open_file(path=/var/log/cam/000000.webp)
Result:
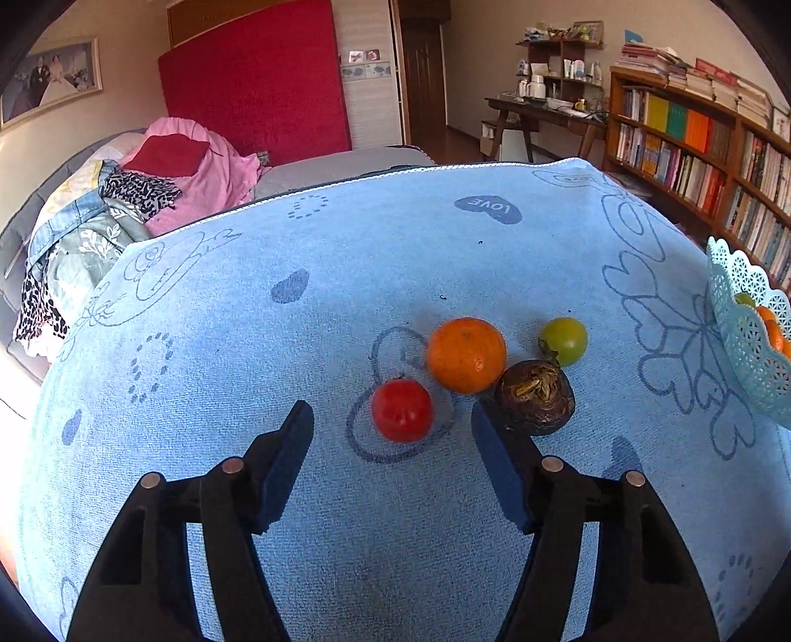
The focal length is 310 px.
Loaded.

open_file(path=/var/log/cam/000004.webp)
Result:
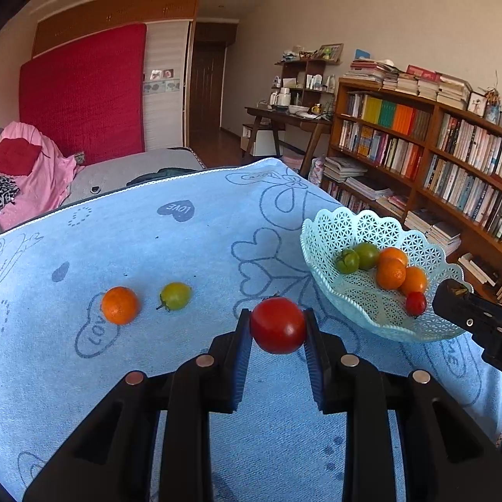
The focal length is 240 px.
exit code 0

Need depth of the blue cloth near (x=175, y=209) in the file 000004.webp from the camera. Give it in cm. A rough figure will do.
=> 37 cm
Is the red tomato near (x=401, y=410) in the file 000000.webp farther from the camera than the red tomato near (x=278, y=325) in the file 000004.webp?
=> yes
